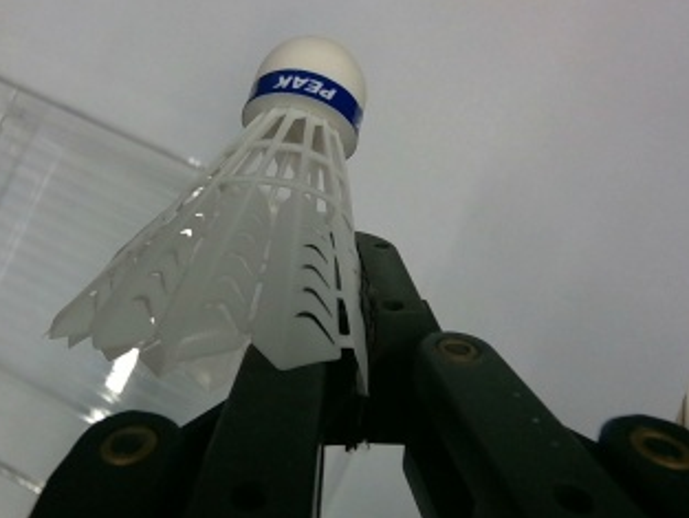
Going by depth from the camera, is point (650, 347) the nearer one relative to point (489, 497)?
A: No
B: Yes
A
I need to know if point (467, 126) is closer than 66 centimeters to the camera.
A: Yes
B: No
A
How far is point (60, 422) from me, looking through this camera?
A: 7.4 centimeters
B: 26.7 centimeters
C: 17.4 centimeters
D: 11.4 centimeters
B
